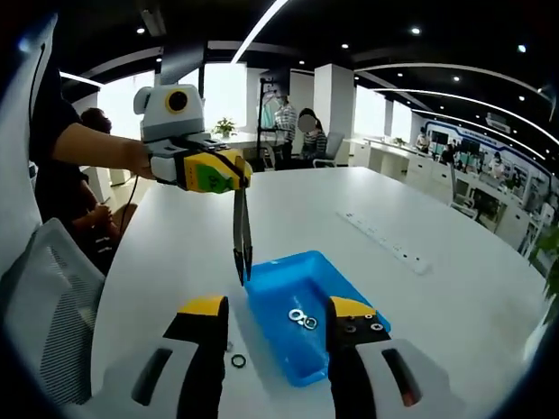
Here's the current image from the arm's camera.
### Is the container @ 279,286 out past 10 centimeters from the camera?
yep

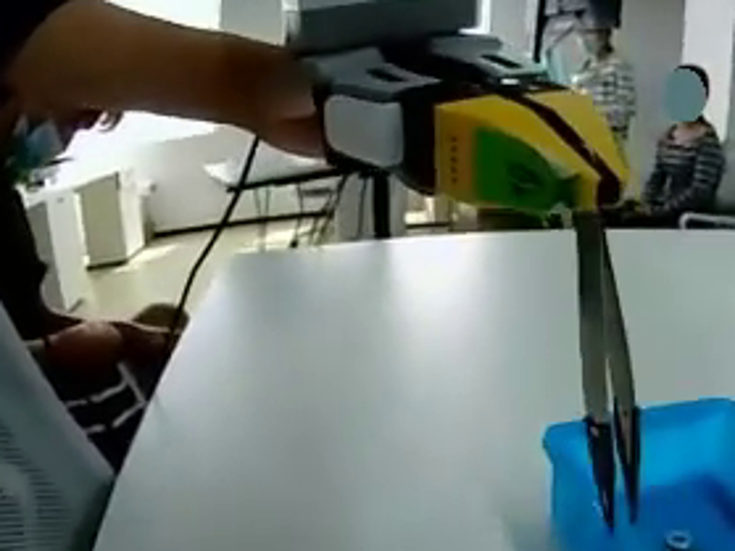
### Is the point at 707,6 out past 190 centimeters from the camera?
yep

